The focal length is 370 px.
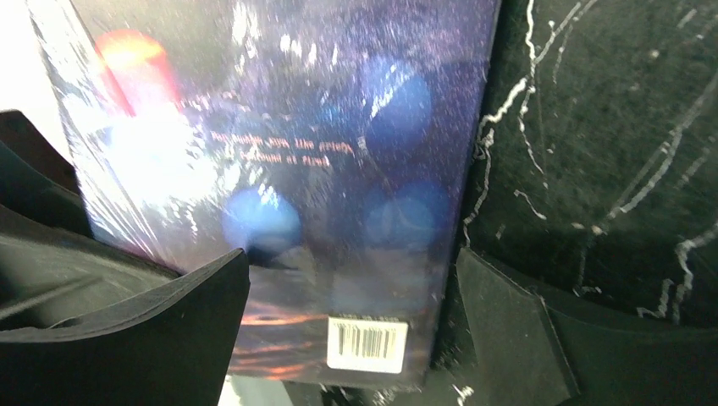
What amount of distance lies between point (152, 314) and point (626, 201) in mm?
123

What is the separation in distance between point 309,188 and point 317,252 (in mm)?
28

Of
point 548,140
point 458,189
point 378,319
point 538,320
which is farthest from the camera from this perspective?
point 378,319

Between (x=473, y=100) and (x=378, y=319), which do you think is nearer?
(x=473, y=100)

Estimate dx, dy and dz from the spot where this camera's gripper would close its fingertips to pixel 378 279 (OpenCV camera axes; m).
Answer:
(0.016, 0.013, 0.004)

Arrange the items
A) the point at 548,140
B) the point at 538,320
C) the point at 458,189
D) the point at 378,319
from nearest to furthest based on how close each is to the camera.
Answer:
the point at 538,320
the point at 548,140
the point at 458,189
the point at 378,319

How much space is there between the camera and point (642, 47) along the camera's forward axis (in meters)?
0.090

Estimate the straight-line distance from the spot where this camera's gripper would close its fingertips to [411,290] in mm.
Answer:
35

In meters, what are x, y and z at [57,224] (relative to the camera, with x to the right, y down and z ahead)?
(-0.146, 0.009, 0.175)

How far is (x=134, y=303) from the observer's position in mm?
88

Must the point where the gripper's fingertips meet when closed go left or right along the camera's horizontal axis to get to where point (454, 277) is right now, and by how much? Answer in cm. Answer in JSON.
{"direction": "right", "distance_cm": 5.0}

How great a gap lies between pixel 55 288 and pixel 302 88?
13.4 centimetres

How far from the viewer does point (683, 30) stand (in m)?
0.083

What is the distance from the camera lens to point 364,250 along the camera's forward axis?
14.8 centimetres

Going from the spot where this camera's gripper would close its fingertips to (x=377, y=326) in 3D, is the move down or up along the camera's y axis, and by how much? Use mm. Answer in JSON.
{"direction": "down", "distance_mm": 36}

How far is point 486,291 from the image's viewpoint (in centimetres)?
11.7

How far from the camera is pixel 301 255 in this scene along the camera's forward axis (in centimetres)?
15.1

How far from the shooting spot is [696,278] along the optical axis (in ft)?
0.295

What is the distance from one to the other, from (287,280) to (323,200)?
0.041 metres

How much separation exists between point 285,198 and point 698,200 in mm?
122

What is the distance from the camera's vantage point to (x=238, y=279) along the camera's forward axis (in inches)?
5.20

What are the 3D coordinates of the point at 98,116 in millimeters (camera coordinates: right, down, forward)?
(-94, -33, 131)

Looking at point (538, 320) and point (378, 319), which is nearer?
point (538, 320)

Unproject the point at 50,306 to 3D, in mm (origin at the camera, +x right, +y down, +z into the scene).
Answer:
(-133, 43, 156)

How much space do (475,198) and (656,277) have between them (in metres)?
0.061

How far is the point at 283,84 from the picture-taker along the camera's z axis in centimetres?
12.3
